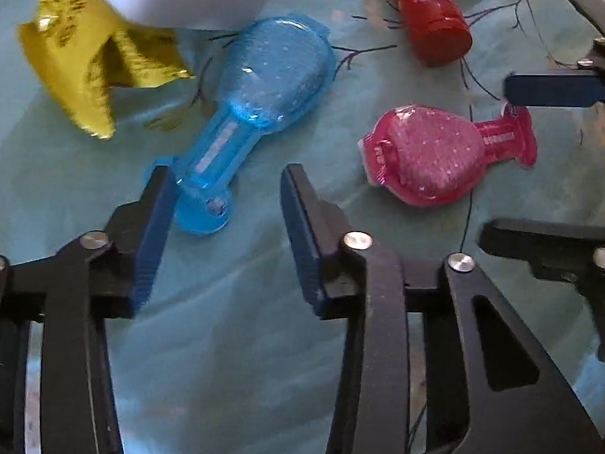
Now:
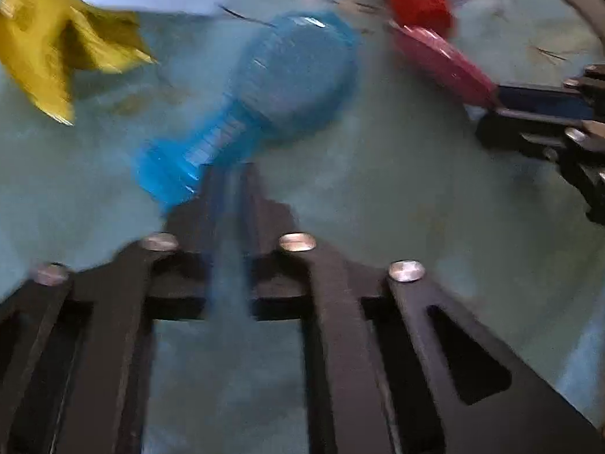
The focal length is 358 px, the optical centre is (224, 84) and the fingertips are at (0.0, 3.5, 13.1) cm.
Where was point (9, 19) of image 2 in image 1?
[46, 34]
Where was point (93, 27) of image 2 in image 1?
[134, 44]
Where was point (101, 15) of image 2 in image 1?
[140, 32]
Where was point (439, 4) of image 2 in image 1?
[460, 20]
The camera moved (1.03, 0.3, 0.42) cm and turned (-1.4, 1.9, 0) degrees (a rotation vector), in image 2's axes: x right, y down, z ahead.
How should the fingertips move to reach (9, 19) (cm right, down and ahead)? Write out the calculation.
Match in image 1: (46, 34)
Lens distortion: too large to triangulate
Estimated depth ≈ 12.6 cm
Right of the camera ≈ -8.8 cm
Down from the camera ≈ -2.7 cm
Offset = (right, down, depth) - fingertips = (-8.8, -2.7, 12.6) - (0.0, 3.5, 13.1) = (-8.8, -6.2, -0.5) cm
Between the fingers? no
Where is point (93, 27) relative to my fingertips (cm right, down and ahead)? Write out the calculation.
Match in image 1: (134, 44)
Lens distortion: too large to triangulate
Estimated depth ≈ 12.5 cm
Right of the camera ≈ -4.9 cm
Down from the camera ≈ -2.1 cm
Offset = (right, down, depth) - fingertips = (-4.9, -2.1, 12.5) - (0.0, 3.5, 13.1) = (-4.9, -5.6, -0.6) cm
Between the fingers? no
